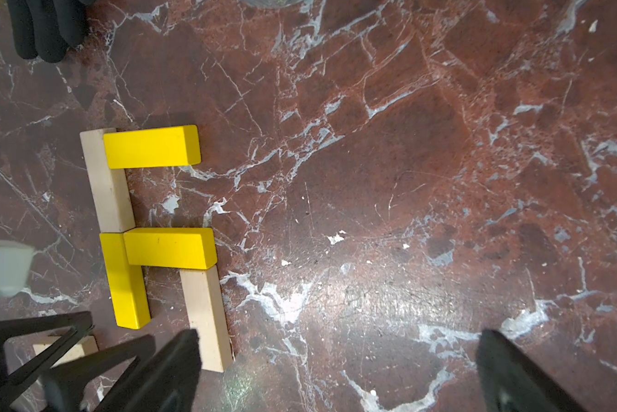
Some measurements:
Guess the length of the bright yellow rectangular bar at (124,275). Reply in plain English. -> About 90 mm.
What's the grasp width for the bright yellow rectangular bar at (124,275)? Reply in plain English. -> That'd be about 33 mm.
Please report the distance between the lens and the yellow block at (161,147). Reply in plain English. -> Estimated at 255 mm.
